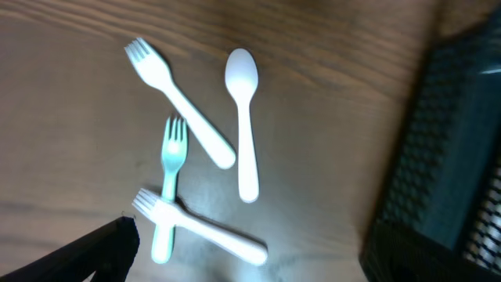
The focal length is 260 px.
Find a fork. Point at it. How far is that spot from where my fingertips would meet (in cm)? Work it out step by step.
Where the fingertips would meet: at (249, 231), depth ≈ 9.5 cm
Fork: at (150, 65), depth ≈ 25.8 cm
Forward = object depth - fingertip depth = 25.8 - 9.5 = 16.3 cm
Right of the fingertips ≈ -10.3 cm
Down from the fingertips ≈ -11.1 cm
Distance = √(forward² + right² + down²) = √(16.3² + (-10.3)² + (-11.1)²) = 22.2 cm
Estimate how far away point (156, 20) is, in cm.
25.6
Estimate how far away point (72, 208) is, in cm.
27.7
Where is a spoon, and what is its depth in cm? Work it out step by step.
Pixel: (240, 74)
Edges: (241, 48), (242, 200)
Apparent size = √((242 - 241)² + (200 - 48)²) = 152 px
True size ≈ 16.1 cm
Depth = focal length × true size / apparent size = 260 × 16.1 / 152 = 27.5 cm
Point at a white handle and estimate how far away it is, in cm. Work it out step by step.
Pixel: (220, 151)
Edges: (167, 85), (231, 165)
Apparent size = √((231 - 167)² + (165 - 85)²) = 102 px
True size ≈ 10.7 cm
Depth = focal length × true size / apparent size = 260 × 10.7 / 102 = 27.3 cm
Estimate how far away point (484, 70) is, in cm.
27.3
